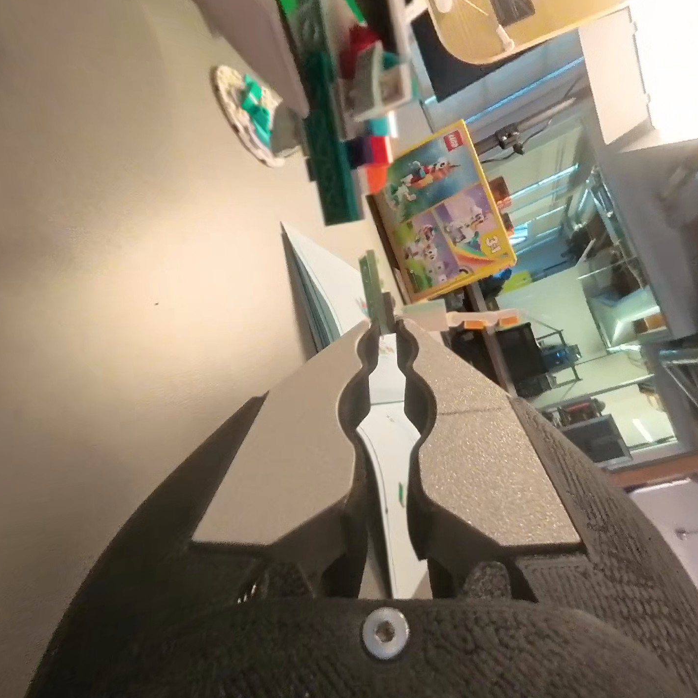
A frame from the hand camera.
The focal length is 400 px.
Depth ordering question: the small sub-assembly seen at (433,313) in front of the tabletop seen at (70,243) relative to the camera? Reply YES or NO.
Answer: NO
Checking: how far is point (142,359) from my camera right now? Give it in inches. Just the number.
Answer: 5.4
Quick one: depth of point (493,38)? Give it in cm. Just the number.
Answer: 41.5
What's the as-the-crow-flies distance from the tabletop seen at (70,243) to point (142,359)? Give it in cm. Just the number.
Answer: 4.0
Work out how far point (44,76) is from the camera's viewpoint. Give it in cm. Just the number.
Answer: 14.8
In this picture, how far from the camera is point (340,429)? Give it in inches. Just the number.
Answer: 3.4
